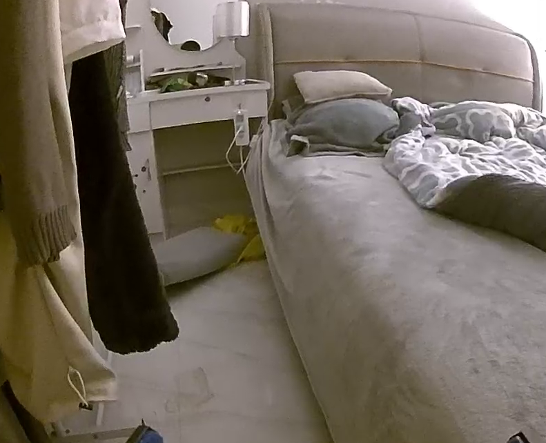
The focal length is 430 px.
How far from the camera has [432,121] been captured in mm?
1656

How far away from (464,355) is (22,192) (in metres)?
0.474

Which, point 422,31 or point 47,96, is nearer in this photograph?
point 47,96

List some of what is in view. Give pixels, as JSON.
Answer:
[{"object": "flat clear wrapper", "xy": [190, 388]}]

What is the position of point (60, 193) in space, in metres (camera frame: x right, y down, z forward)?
(-0.230, -0.040, 0.421)

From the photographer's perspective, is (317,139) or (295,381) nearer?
(295,381)

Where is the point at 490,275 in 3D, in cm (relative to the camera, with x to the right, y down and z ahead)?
(29.5, 6.5, 52.1)

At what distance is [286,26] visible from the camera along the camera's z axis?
179.6 cm

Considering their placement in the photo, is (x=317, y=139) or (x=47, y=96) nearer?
(x=47, y=96)

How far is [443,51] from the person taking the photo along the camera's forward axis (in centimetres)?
189.5

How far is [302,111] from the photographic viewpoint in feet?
5.267

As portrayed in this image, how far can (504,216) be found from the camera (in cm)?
63.2

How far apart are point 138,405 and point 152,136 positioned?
1109 mm

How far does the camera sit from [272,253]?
127.2 centimetres

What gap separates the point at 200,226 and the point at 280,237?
888 mm

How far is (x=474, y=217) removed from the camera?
685 mm

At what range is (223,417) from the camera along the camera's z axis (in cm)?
87.3

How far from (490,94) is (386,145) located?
42.12 inches
